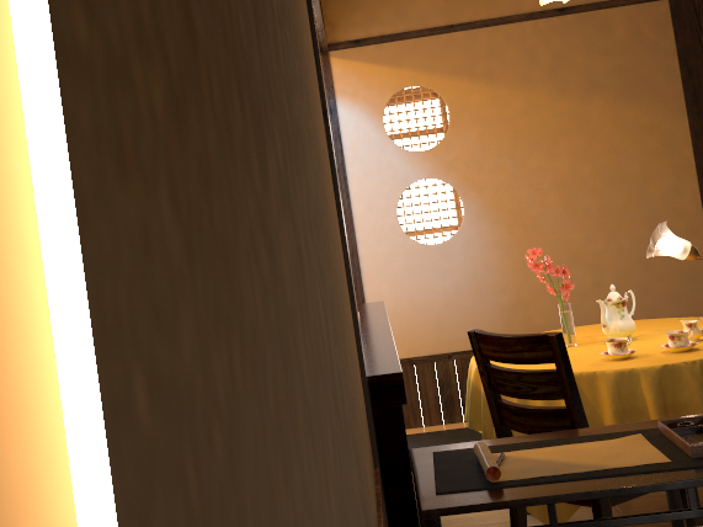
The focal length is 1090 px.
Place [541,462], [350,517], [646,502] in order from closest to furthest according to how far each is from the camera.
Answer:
[350,517] < [541,462] < [646,502]

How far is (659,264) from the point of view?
7.01m

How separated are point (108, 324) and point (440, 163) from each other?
6.79 meters

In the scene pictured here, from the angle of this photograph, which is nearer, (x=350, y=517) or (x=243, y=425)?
(x=243, y=425)

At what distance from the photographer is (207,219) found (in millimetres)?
434

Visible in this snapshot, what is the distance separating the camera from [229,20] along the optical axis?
0.64 meters

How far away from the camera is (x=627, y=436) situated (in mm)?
2949

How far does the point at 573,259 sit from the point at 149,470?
6888 millimetres

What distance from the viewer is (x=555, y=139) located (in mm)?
6965

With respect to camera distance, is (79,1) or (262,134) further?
(262,134)

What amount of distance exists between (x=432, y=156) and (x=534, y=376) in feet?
10.9

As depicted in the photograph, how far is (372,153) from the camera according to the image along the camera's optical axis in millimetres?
6975

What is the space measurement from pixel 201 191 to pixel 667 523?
4.61 m

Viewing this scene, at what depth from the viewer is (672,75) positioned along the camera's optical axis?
6.94m

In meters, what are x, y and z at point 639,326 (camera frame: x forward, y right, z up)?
(5.38, 1.36, -0.29)

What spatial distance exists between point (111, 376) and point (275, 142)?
2.19ft

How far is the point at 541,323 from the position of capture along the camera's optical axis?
7.04 meters

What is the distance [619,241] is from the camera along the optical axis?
23.0ft

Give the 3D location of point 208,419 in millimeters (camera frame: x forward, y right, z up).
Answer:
(373, -48, -53)

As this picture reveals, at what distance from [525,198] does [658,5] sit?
1.46 m

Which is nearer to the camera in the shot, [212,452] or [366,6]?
[212,452]

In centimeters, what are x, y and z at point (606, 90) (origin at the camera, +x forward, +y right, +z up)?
(694, 159, 109)

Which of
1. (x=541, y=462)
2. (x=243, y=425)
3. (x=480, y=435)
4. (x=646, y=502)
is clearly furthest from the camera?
(x=480, y=435)
